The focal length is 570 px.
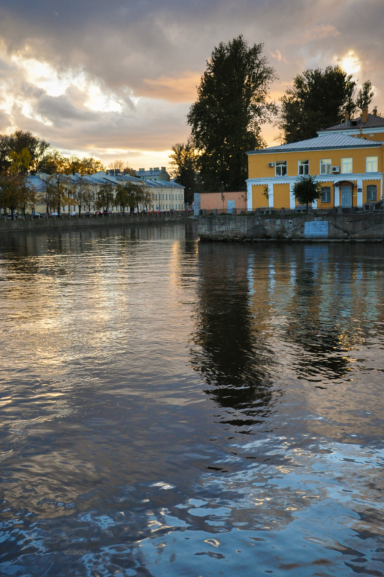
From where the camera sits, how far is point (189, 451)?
502 centimetres

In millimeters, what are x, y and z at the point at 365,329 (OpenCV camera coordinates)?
(3064, 720, 10099)

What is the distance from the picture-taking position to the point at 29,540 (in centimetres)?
370

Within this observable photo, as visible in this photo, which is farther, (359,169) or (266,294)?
(359,169)

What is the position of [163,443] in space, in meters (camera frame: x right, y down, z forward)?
(-0.26, 1.43, 5.18)

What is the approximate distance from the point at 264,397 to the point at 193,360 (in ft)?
6.05

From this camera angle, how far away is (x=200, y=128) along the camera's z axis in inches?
2641

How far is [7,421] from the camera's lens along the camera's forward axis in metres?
5.83

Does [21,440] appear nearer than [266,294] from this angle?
Yes

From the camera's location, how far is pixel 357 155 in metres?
52.2

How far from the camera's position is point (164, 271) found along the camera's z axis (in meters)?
21.6

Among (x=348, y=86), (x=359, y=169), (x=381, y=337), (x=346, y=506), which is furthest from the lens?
(x=348, y=86)

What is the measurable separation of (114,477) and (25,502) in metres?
0.72

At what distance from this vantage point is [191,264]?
80.1 ft

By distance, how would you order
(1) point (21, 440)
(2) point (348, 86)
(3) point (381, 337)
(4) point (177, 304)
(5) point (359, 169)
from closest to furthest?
(1) point (21, 440) < (3) point (381, 337) < (4) point (177, 304) < (5) point (359, 169) < (2) point (348, 86)

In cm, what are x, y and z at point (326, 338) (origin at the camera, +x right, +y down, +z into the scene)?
(221, 83, 939)

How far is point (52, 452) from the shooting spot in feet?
16.5

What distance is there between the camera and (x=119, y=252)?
109ft

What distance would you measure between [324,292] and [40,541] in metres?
12.1

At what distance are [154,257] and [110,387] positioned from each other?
22214 millimetres

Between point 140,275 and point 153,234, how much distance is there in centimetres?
4104

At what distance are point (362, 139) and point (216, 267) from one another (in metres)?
35.6

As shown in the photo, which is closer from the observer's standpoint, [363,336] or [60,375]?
[60,375]
